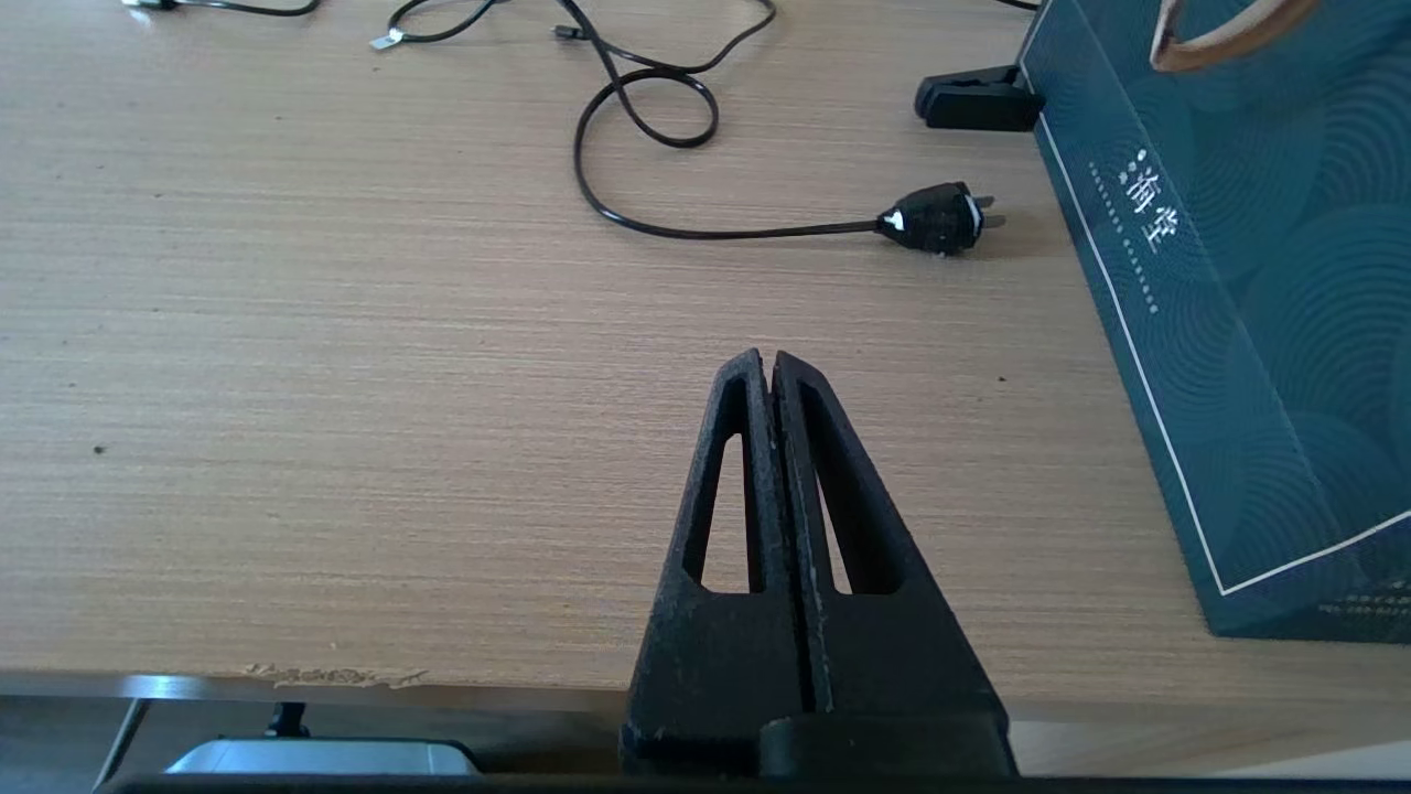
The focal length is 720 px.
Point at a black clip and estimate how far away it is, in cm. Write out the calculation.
Pixel: (967, 100)
Edges: (916, 98), (1043, 98)
Span in the image = 1043 − 916 = 127 px
Real span ≈ 6.3 cm
Distance from the camera = focal length × real span / span in the image = 720 × 6.3 / 127 = 35.7 cm
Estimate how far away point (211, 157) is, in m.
0.346
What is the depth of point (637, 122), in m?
0.363
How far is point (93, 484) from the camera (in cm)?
25.2
